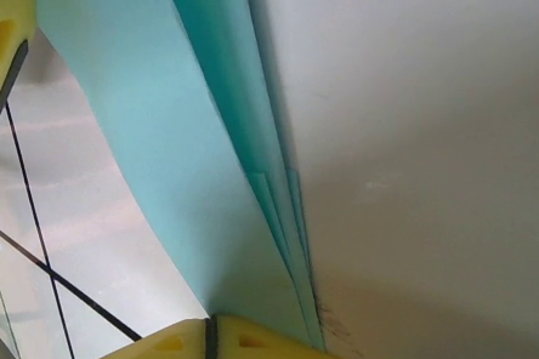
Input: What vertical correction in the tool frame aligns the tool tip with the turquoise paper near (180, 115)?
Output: 4.4 cm up
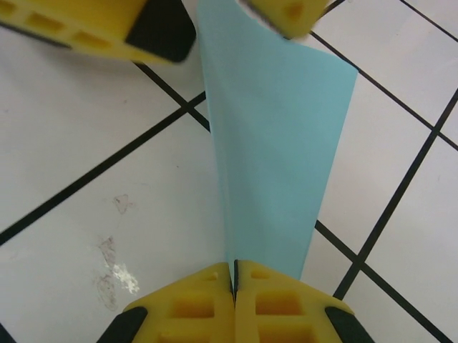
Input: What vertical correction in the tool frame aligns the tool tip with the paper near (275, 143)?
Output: 2.7 cm up
